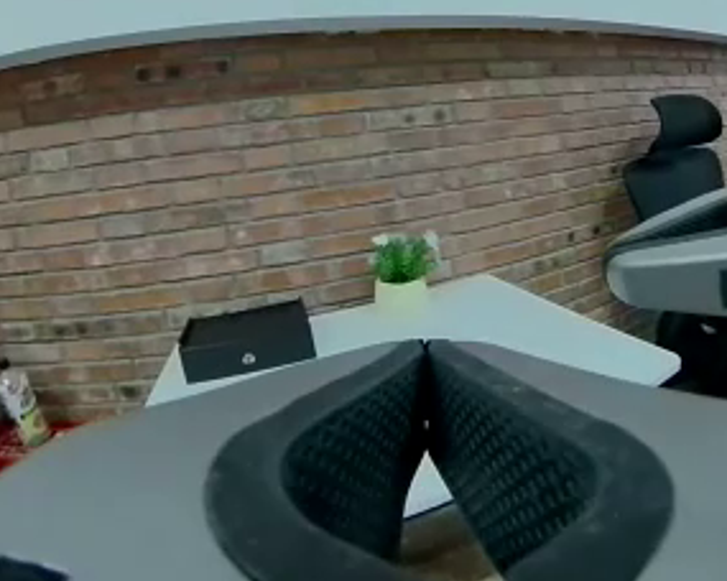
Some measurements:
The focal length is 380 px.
In this image, the depth of pixel (x=419, y=324) is roughly 862 millimeters.
Looking through the camera, the box at (x=248, y=340) is about 743 millimeters away.
Relative to the camera, pixel (x=493, y=299) sits at a depth of 905 millimeters.
The camera's distance to pixel (x=654, y=212) comes out to 948 millimeters.
From where the picture was taken, pixel (x=501, y=276) is about 1088 millimeters away.
The distance from the camera to pixel (x=636, y=29) is 818 millimeters.
Relative to the camera, pixel (x=330, y=172) sits at a depth of 919 millimeters.
